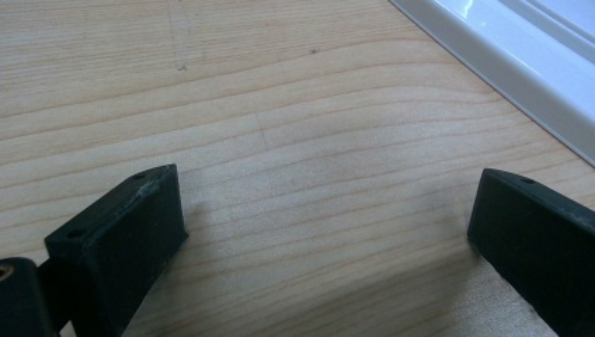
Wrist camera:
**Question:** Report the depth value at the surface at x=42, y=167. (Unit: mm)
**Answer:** 105 millimetres

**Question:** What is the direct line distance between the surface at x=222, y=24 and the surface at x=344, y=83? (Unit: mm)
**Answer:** 62 millimetres

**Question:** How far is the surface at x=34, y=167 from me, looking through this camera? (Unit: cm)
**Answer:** 10.5 centimetres

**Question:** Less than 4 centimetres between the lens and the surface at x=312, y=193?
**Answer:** no

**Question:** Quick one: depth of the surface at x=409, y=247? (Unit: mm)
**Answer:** 95 millimetres

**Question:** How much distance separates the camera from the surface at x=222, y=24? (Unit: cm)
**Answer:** 13.6 centimetres

